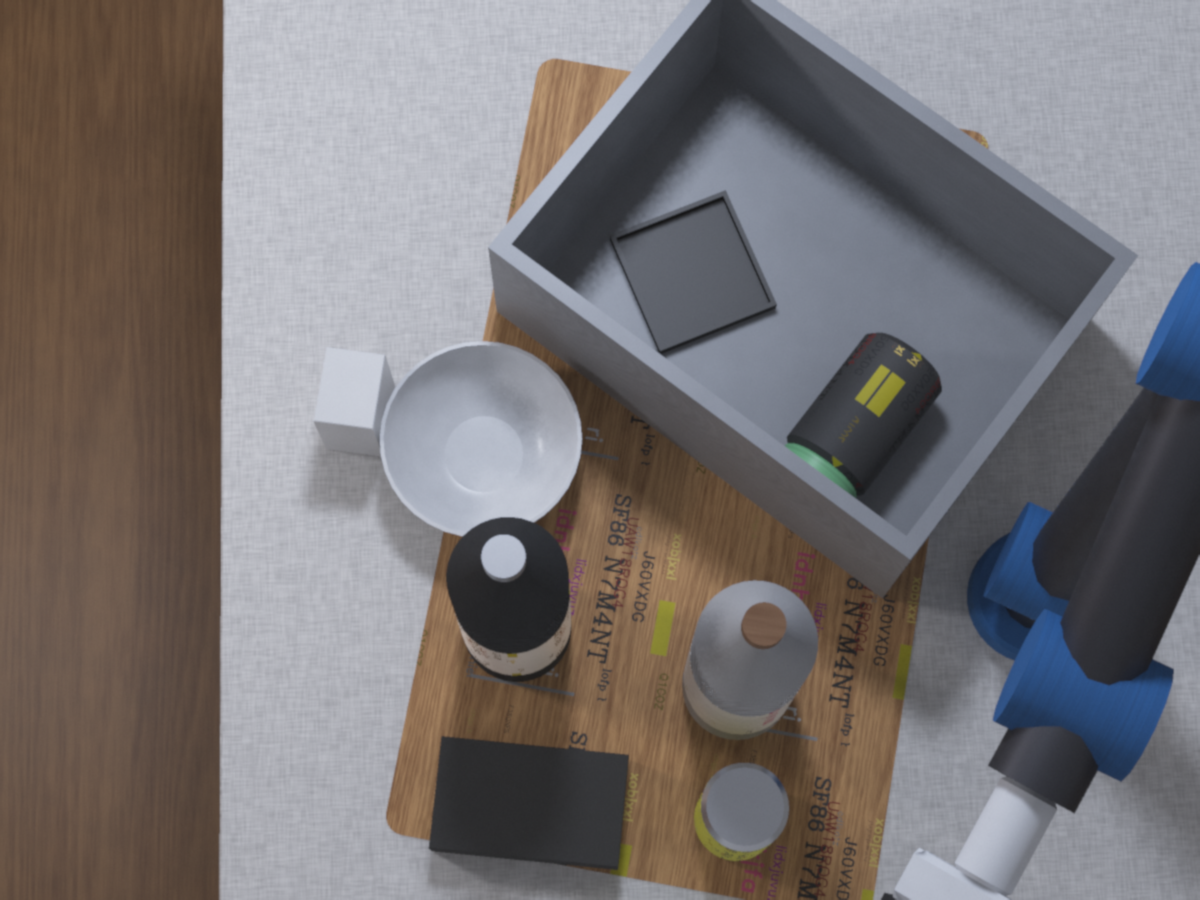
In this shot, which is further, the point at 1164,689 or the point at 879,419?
the point at 879,419

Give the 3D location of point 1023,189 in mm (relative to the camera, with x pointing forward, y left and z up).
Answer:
(1793, -328, 202)

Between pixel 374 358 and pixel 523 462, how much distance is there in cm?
16.0

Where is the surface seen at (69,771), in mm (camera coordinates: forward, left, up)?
(2489, 570, -345)

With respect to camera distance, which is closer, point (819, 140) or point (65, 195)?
point (819, 140)

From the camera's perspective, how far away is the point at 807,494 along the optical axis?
1.766m

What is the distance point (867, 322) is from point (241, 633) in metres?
0.578

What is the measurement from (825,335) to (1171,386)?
56.9 centimetres

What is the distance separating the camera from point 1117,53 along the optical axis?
6.571 ft

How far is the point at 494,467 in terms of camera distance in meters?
1.910

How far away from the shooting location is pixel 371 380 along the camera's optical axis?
6.014 ft

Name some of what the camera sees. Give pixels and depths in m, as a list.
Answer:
- bowl [480, 436]: 1.916 m
- can [741, 811]: 1.729 m

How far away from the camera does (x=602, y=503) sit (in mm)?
1908

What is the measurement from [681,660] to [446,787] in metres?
0.217

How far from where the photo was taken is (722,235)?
195.6 cm

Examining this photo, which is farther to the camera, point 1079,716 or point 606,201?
point 606,201

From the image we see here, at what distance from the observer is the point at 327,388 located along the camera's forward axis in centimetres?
183.1

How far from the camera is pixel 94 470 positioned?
256.6 cm
